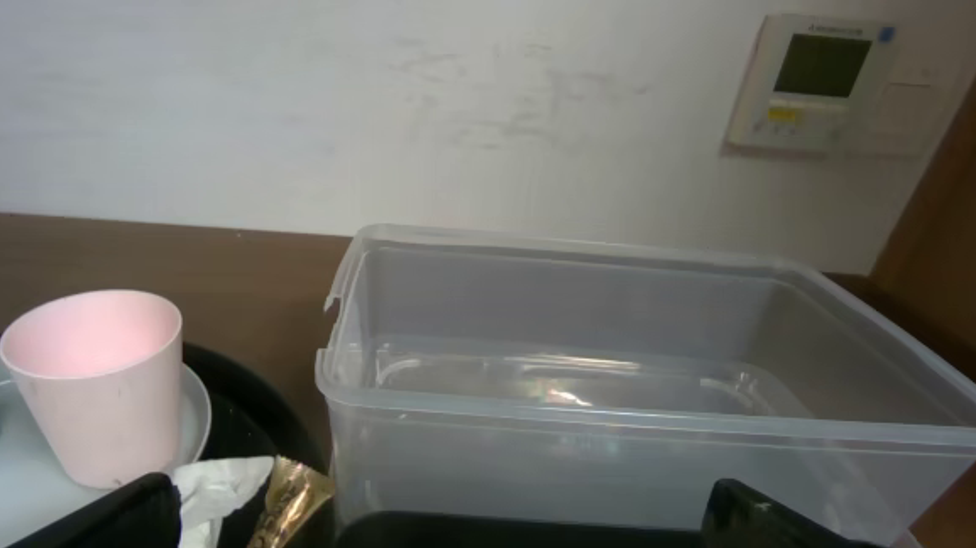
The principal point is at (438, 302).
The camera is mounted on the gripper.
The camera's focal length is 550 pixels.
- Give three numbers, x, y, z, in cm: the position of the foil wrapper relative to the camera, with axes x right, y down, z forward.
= [-6.1, 8.3, 24.5]
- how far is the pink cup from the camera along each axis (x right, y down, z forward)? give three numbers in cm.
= [-18.5, 2.4, 29.2]
